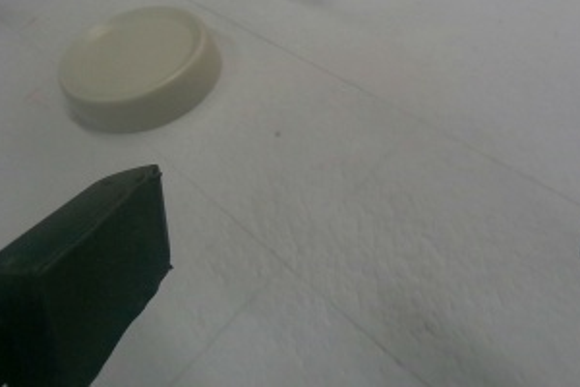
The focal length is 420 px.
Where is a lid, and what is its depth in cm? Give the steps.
Pixel: (140, 66)
Edges: (65, 95), (215, 45)
Size in the image = √((215 − 65)² + (95 − 45)²) = 158 px
Real size ≈ 7.9 cm
Depth = focal length × real size / size in the image = 420 × 7.9 / 158 = 21.0 cm
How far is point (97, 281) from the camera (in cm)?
6.5
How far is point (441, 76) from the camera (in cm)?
21.8
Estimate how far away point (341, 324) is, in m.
0.149
